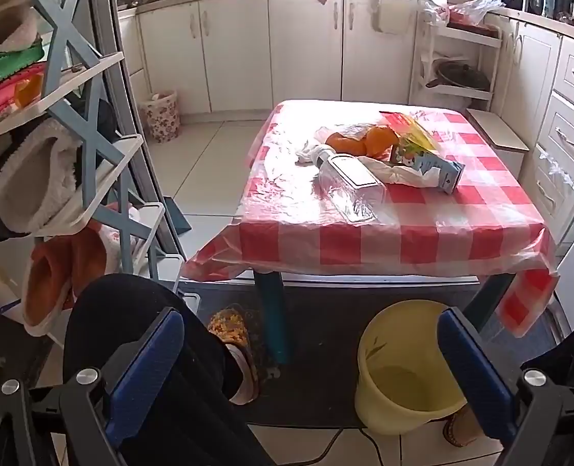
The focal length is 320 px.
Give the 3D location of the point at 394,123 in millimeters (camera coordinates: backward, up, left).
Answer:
(-501, 189, -185)

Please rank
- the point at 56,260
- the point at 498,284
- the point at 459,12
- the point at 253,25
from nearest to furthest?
1. the point at 56,260
2. the point at 498,284
3. the point at 459,12
4. the point at 253,25

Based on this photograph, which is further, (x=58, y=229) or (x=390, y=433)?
(x=390, y=433)

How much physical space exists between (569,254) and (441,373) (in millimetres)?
495

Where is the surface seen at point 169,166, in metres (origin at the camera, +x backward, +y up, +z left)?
(-1.414, 0.311, 0.561)

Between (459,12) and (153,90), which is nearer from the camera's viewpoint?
(459,12)

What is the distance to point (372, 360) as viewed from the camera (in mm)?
605

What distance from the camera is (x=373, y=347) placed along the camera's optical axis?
0.571 meters

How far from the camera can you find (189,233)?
107.5 centimetres

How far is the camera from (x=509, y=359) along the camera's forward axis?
0.070m

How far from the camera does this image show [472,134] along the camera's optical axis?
24.86 inches

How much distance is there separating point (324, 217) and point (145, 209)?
399mm

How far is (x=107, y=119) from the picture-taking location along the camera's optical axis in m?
0.423

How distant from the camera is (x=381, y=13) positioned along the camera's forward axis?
1.128 meters

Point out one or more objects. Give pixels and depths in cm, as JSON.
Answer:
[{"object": "low table", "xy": [414, 237], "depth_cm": 40.2}, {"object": "boxy blue carton", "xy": [443, 165], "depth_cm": 44.5}]

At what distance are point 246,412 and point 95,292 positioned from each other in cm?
52.1

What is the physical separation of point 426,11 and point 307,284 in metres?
1.297

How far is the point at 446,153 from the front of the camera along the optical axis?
1.847 ft
